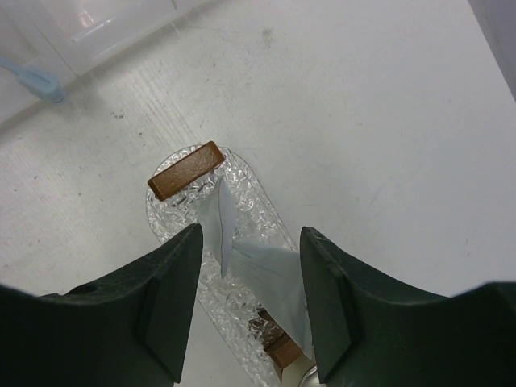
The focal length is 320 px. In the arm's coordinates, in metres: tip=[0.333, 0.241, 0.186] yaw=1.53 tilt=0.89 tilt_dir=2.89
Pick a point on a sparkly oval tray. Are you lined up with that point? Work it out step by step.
Sparkly oval tray: pixel (228, 302)
Where the gripper would land if lowered straight down: (208, 210)
Error right in the image ≈ 0.021 m
Error up in the image ≈ -0.097 m
Image right, in the arm's axes = (cos(yaw), sin(yaw)) = (cos(1.53), sin(1.53)) = (0.041, 0.999)
Image up, in the arm's axes = (-sin(yaw), cos(yaw)) = (-0.999, 0.041)
Move = error right × image right + error up × image up = 0.021 × (0.041, 0.999) + (-0.097) × (-0.999, 0.041) = (0.098, 0.017) m
New position = tip + move = (0.333, 0.241) + (0.098, 0.017) = (0.431, 0.258) m
Length of the move = √(0.098² + 0.017²) = 0.099 m
Lined up (within 0.02 m)? 0.099 ≥ 0.02, so no
